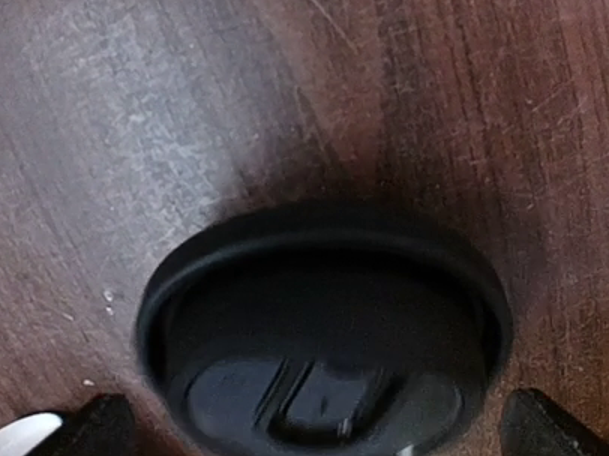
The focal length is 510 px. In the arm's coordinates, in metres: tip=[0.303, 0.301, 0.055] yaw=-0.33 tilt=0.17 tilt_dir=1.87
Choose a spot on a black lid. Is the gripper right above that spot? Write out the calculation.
Black lid: pixel (318, 338)
Spot straight below the gripper: (321, 412)
Error right in the picture ≈ 0.000 m
Error up in the picture ≈ 0.020 m
Picture right, in the arm's axes = (cos(yaw), sin(yaw)) = (cos(-0.33), sin(-0.33)) = (0.946, -0.324)
Picture up, in the arm's axes = (-sin(yaw), cos(yaw)) = (0.324, 0.946)
Move = error right × picture right + error up × picture up = 0.000 × (0.946, -0.324) + 0.020 × (0.324, 0.946) = (0.006, 0.019) m
New position = tip + move = (0.303, 0.301) + (0.006, 0.019) = (0.309, 0.320) m
Length of the move = √(0.006² + 0.019²) = 0.01992 m
Lined up (within 0.02 m)? 0.01992 < 0.02, so yes
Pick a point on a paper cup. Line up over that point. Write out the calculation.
Paper cup: pixel (11, 443)
Spot straight below the gripper: (321, 412)
Error right in the picture ≈ -0.130 m
Error up in the picture ≈ -0.076 m
Picture right, in the arm's axes = (cos(yaw), sin(yaw)) = (cos(-0.33), sin(-0.33)) = (0.946, -0.324)
Picture up, in the arm's axes = (-sin(yaw), cos(yaw)) = (0.324, 0.946)
Move = error right × picture right + error up × picture up = -0.130 × (0.946, -0.324) + (-0.076) × (0.324, 0.946) = (-0.148, -0.030) m
New position = tip + move = (0.303, 0.301) + (-0.148, -0.030) = (0.155, 0.271) m
Length of the move = √((-0.148)² + (-0.030)²) = 0.151 m
Lined up before the move (within 0.02 m)? 0.151 ≥ 0.02, so no
